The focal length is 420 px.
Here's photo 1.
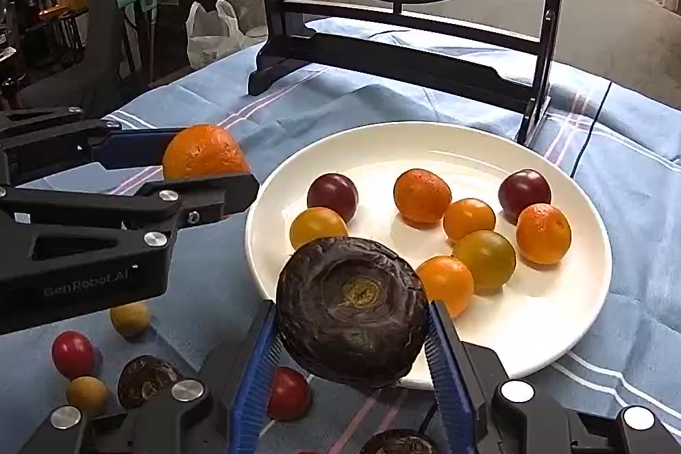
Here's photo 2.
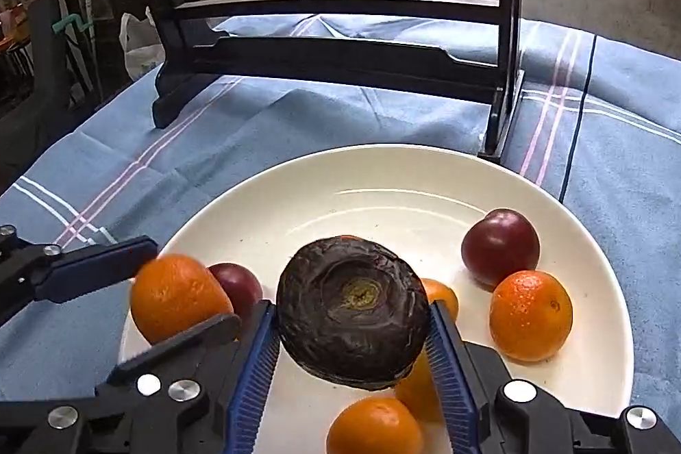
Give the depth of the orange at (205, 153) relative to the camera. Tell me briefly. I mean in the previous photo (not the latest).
Somewhere near 17 cm.
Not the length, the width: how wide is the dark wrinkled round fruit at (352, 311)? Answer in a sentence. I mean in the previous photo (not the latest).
My estimate is 4 cm.
